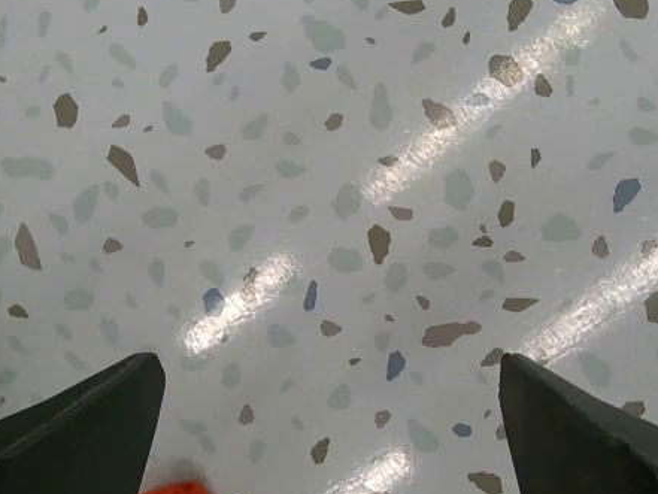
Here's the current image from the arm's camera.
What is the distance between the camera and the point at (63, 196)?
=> About 33.2 centimeters from the camera.
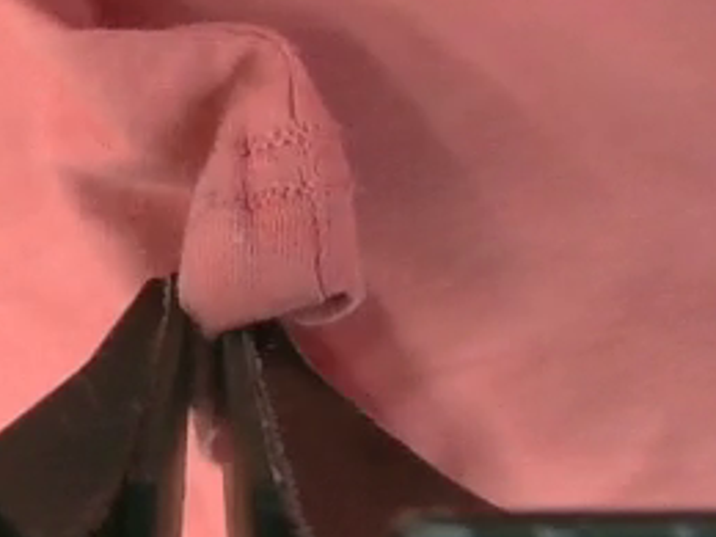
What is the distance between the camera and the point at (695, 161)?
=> About 14.8 centimeters from the camera.
